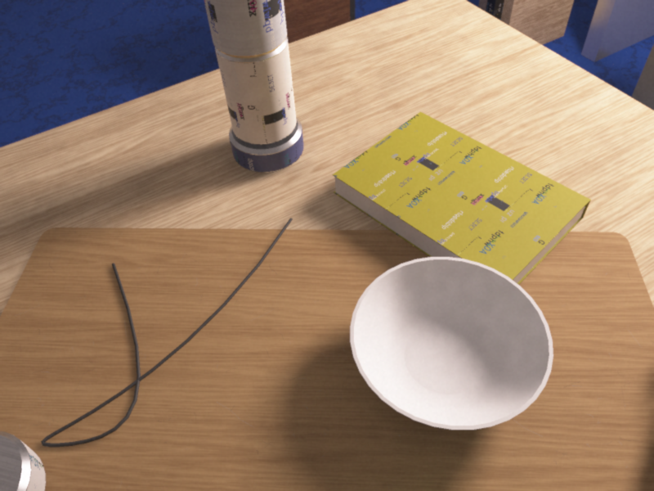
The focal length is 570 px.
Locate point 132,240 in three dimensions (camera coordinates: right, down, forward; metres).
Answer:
(-0.205, -0.005, 0.602)

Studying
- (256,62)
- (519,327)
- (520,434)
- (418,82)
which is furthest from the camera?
(418,82)

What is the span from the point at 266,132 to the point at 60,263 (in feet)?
0.832

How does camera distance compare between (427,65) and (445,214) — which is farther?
(427,65)

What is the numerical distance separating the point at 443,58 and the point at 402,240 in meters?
0.346

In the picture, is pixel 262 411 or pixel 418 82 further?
pixel 418 82

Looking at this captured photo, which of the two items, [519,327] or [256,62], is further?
[256,62]

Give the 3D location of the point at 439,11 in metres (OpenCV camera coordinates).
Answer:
(0.174, -0.363, 0.887)

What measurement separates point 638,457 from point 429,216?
0.878 feet

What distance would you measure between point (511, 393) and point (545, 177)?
24.9cm

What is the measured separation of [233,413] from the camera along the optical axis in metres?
0.472

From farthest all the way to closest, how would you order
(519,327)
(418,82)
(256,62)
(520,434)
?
(418,82)
(256,62)
(519,327)
(520,434)

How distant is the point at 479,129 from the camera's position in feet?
2.283

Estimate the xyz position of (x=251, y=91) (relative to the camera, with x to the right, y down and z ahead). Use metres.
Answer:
(-0.077, -0.157, 0.584)

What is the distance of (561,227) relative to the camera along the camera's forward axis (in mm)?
550

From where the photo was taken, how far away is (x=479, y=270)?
507mm

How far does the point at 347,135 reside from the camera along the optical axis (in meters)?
0.701

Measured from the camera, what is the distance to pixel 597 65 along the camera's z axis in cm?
236.6

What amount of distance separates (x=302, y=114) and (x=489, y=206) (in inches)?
11.11

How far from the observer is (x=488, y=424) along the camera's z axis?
1.352ft

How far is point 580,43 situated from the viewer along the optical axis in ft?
8.122

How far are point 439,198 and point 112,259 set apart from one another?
0.340 m

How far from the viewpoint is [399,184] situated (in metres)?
0.599
